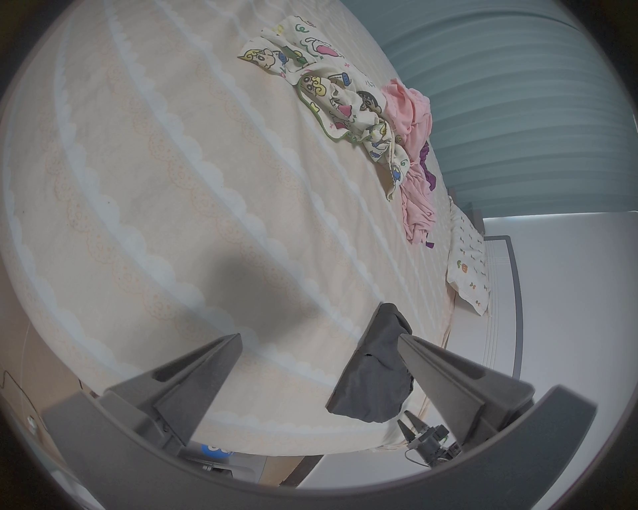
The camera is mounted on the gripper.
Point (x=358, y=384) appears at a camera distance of 0.208 meters.
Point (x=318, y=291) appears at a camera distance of 0.192 meters.
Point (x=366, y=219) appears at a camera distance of 0.260 meters.
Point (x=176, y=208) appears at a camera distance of 0.101 meters.
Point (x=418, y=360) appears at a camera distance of 0.070 meters.
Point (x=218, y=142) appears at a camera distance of 0.120 meters.
